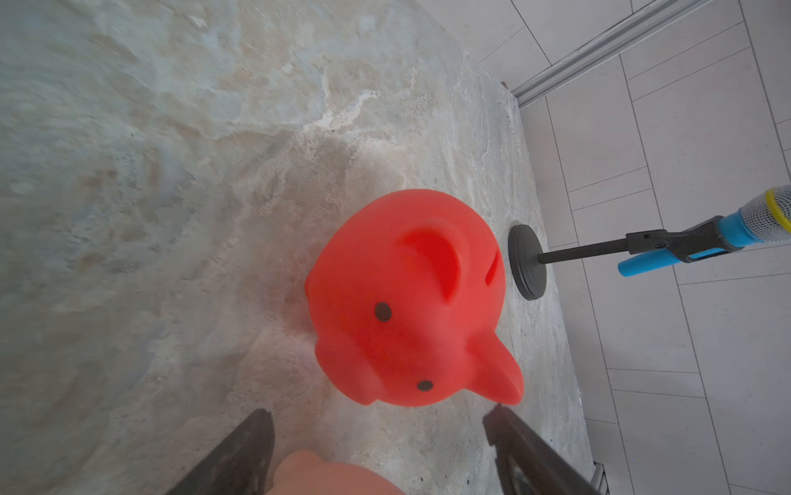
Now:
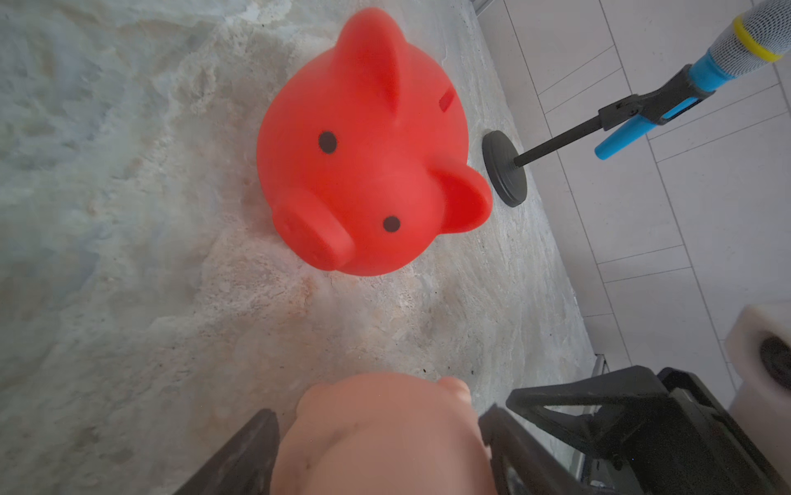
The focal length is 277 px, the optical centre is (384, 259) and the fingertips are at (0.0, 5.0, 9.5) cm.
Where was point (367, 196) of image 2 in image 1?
[408, 363]
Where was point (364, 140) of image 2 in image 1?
[417, 319]
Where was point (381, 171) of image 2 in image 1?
[426, 347]
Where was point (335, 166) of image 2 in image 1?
[385, 333]
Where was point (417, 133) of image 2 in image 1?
[464, 314]
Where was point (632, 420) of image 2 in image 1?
out of view
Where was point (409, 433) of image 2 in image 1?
out of view
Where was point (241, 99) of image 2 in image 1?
[302, 200]
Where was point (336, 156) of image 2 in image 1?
[388, 325]
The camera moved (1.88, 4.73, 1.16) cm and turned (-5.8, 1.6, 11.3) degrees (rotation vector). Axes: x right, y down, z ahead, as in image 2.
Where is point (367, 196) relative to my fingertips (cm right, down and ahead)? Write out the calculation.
Same point in image 1: (408, 363)
Lens distortion: small, but non-square pixels can throw off triangulation
Depth ≈ 10.8 cm
Right of the camera ≈ -0.6 cm
Down from the camera ≈ -2.3 cm
From the fingertips = (right, down, depth) - fingertips = (-0.6, -2.3, 10.8) - (0.0, 5.0, 9.5) = (-0.6, -7.3, 1.3) cm
Between the fingers? no
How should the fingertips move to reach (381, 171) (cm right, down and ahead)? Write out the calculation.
Same point in image 1: (426, 347)
Lens distortion: small, but non-square pixels can throw off triangulation
Depth ≈ 10.5 cm
Right of the camera ≈ -0.1 cm
Down from the camera ≈ -3.1 cm
From the fingertips = (right, down, depth) - fingertips = (-0.1, -3.1, 10.5) - (0.0, 5.0, 9.5) = (-0.1, -8.1, 1.0) cm
Between the fingers? no
